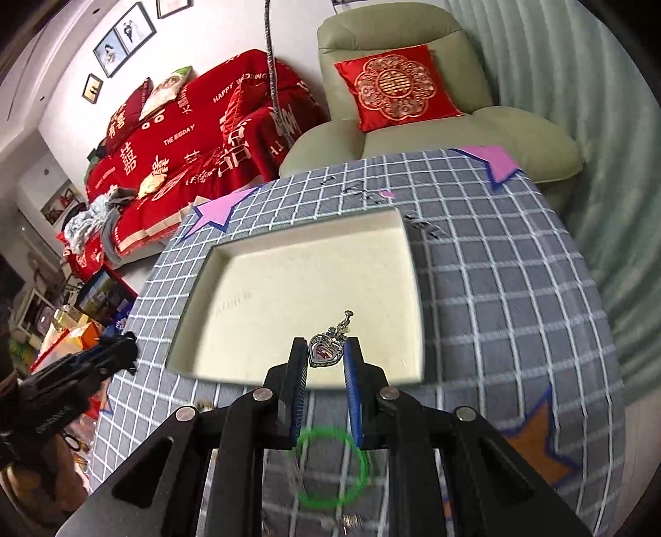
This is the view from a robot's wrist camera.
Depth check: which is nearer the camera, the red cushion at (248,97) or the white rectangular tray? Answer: the white rectangular tray
